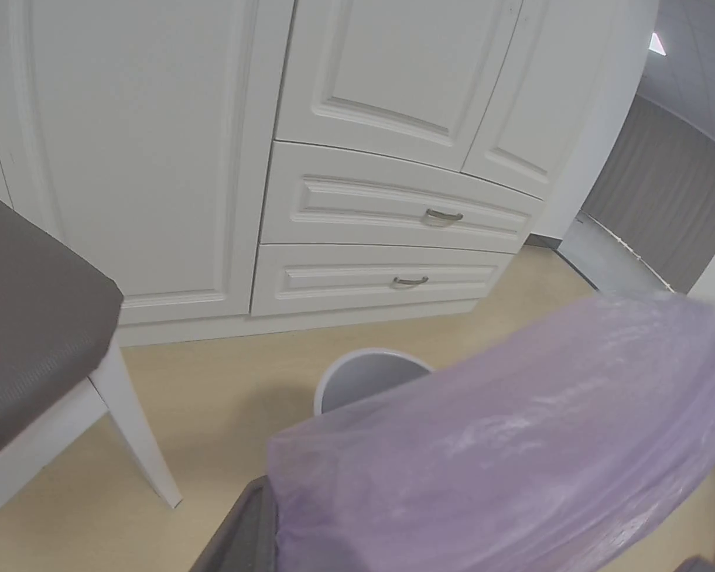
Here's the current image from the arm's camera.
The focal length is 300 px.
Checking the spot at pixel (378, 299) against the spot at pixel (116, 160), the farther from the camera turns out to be the spot at pixel (378, 299).
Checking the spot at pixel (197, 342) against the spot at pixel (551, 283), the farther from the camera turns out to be the spot at pixel (551, 283).
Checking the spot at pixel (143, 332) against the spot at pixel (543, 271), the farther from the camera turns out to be the spot at pixel (543, 271).
